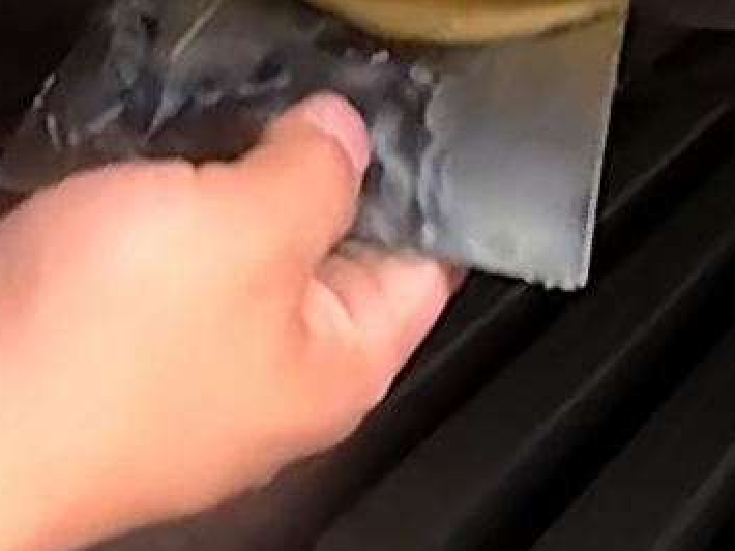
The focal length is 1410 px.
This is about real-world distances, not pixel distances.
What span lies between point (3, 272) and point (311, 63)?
0.11 meters

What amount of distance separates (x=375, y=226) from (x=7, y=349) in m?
0.09

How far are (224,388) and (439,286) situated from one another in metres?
0.06

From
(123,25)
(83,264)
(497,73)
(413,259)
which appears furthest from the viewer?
(123,25)

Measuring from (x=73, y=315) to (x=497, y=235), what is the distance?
8.8 centimetres

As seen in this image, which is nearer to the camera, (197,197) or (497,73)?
(197,197)

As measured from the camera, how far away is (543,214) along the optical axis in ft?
0.88

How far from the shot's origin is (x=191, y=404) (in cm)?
22.2

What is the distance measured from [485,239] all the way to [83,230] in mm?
82

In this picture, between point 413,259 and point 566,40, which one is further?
point 566,40

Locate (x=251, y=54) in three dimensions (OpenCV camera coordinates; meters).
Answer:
(-0.026, -0.050, 0.316)

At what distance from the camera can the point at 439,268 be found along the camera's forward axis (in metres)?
0.27

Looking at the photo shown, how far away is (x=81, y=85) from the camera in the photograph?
0.33 meters

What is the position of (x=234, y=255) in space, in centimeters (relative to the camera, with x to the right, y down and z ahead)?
(-2.2, -0.3, 23.0)

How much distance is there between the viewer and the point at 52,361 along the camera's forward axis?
0.21 metres

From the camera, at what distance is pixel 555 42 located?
0.30 m

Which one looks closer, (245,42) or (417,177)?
(417,177)

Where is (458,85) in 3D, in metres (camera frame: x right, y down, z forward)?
(0.019, -0.040, 0.296)

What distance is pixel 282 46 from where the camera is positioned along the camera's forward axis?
0.32m

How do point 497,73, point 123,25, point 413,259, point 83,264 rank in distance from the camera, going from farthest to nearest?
point 123,25 > point 497,73 > point 413,259 > point 83,264

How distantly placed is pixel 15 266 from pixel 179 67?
0.374ft

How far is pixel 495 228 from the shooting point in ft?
0.88

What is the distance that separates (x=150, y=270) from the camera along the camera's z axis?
0.22 metres
